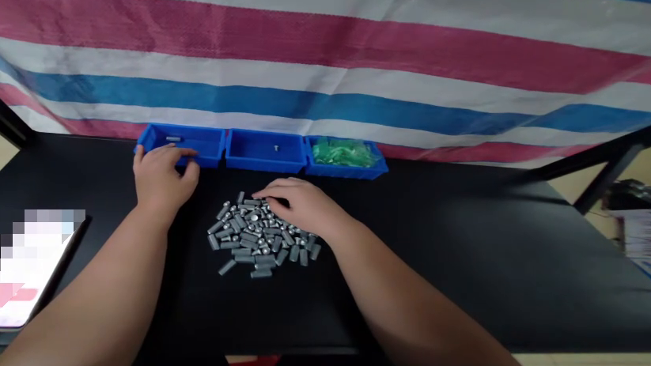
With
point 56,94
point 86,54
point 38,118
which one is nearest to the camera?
point 86,54

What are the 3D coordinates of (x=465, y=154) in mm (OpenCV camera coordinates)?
(306, -94, 690)

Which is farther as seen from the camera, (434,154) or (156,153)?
(434,154)

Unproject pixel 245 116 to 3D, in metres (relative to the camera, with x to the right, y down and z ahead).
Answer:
(-0.134, -0.151, 0.401)

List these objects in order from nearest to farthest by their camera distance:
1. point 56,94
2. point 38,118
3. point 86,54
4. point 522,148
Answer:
1. point 86,54
2. point 56,94
3. point 38,118
4. point 522,148

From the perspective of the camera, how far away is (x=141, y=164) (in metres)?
0.309

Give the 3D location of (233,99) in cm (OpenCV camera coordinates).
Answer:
(-13.9, -17.3, 35.2)

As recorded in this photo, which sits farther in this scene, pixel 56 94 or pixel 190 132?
pixel 190 132

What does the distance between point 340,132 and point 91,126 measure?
0.487 meters

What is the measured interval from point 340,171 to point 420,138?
0.188 metres

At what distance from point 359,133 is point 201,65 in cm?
33.6

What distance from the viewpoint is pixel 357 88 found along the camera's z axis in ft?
1.237

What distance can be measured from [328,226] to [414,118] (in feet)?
0.967

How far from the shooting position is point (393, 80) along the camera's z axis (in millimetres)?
376

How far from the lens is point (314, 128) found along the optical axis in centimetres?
47.2

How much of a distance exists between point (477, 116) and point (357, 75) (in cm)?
25.2

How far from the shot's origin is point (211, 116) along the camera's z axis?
15.18 inches

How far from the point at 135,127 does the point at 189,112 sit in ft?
0.415

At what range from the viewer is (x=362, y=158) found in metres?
0.497

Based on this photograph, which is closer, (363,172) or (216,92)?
(216,92)

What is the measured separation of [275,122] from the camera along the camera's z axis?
43.0 cm

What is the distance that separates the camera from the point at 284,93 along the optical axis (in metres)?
0.363

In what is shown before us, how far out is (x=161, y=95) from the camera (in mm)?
309
